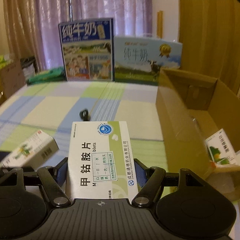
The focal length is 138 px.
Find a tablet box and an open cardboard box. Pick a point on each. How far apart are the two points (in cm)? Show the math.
Tablet box: pixel (99, 157), depth ≈ 13.2 cm
Open cardboard box: pixel (175, 120), depth ≈ 22.5 cm
Offset across the image ≈ 14.3 cm
Depth offset = 22.5 - 13.2 = 9.3 cm
Straight-line distance = √(offset across the image² + depth offset²) = √(14.3² + 9.3²) = 17.1 cm
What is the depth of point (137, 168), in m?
0.119
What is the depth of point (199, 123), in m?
0.346
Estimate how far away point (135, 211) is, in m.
0.048
